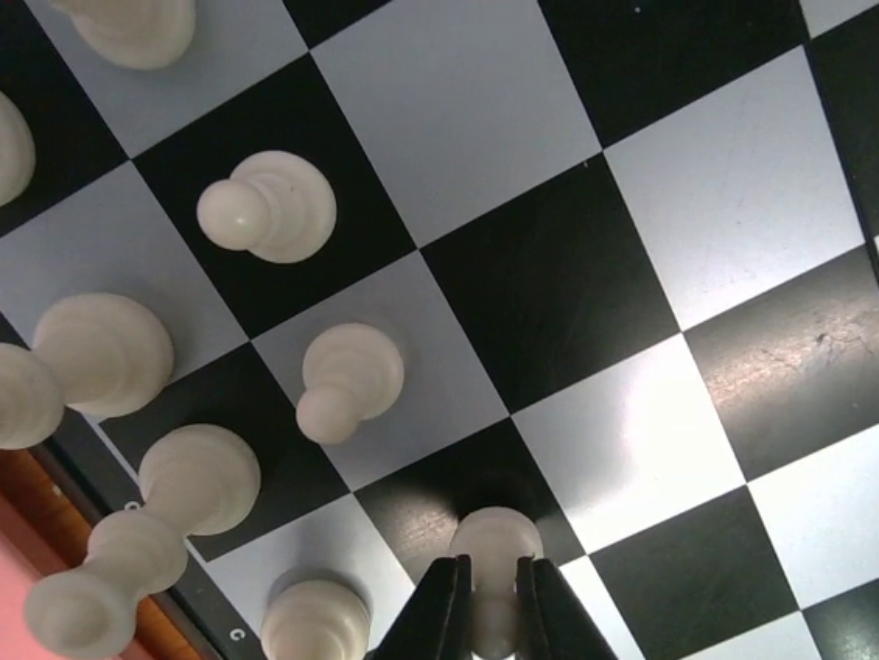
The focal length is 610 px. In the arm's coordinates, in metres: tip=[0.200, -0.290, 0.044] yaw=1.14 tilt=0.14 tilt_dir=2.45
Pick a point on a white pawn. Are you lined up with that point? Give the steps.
White pawn: pixel (101, 358)
Going straight down, the gripper lands at: (496, 596)
Offset right in the picture ≈ -0.057 m
Offset up in the picture ≈ 0.038 m
Picture right, in the arm's axes = (cos(yaw), sin(yaw)) = (cos(1.14), sin(1.14)) = (0.418, 0.909)
Picture up, in the arm's axes = (-sin(yaw), cos(yaw)) = (-0.909, 0.418)
Move = offset right × picture right + offset up × picture up = -0.057 × (0.418, 0.909) + 0.038 × (-0.909, 0.418) = (-0.058, -0.036) m
New position = tip + move = (0.200, -0.290) + (-0.058, -0.036) = (0.142, -0.326) m
Length of the move = √((-0.058)² + (-0.036)²) = 0.068 m
Lined up (within 0.02 m)? 0.068 ≥ 0.02, so no
